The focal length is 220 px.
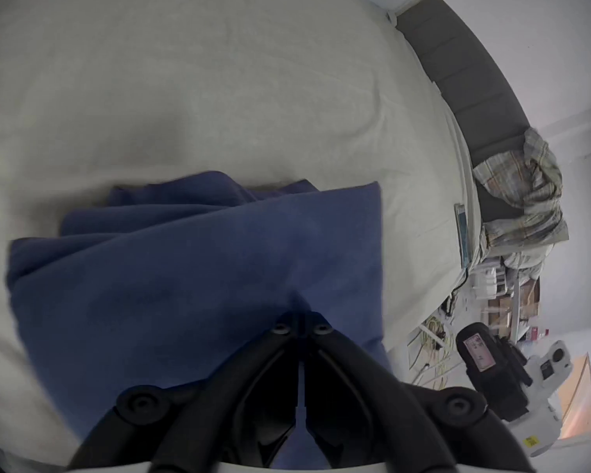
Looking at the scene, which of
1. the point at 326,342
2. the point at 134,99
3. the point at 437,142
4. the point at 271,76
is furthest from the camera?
the point at 437,142

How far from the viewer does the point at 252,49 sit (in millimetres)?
175

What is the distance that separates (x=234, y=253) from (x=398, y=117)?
381 mm

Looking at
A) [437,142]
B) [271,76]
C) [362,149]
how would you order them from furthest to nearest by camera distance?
1. [437,142]
2. [362,149]
3. [271,76]

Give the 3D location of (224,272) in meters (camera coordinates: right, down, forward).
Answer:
(-0.041, 0.022, 0.125)

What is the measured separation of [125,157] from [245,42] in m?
0.176

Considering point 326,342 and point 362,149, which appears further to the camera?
point 362,149

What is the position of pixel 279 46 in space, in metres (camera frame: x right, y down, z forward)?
(-0.020, -0.222, 0.197)

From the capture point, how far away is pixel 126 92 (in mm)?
107

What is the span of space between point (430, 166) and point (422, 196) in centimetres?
10.7

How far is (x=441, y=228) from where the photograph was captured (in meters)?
0.379

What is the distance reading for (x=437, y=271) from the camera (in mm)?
342

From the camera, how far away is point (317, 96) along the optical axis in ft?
0.725

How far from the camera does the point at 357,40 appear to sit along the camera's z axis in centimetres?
32.4

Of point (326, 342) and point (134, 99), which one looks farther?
point (134, 99)

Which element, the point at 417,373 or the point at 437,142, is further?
the point at 417,373

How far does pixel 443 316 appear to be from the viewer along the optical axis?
58.46 inches

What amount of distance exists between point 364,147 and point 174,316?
0.267m

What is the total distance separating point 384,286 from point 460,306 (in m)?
2.248

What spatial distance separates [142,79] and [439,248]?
475mm

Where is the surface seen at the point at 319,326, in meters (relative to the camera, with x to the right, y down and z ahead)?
(0.011, 0.041, 0.096)

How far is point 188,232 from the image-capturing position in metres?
0.117

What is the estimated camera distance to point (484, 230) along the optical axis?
54.1 centimetres
